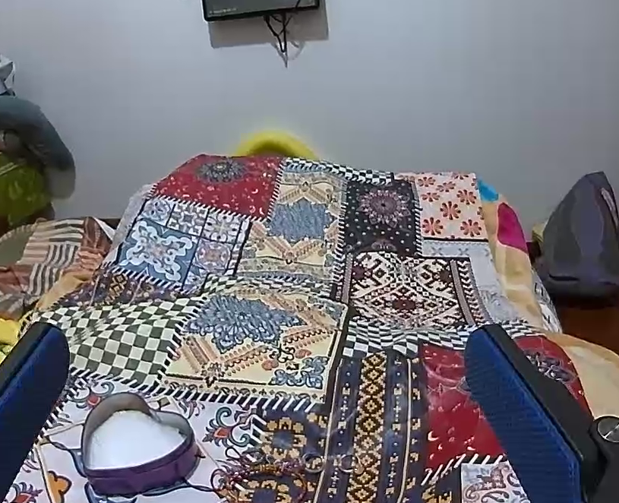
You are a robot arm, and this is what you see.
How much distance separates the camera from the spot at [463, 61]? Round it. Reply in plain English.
The spot at [463, 61] lies at roughly 56 in from the camera.

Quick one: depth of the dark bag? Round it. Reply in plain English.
Along the camera's viewing axis, the dark bag is 55 in out.

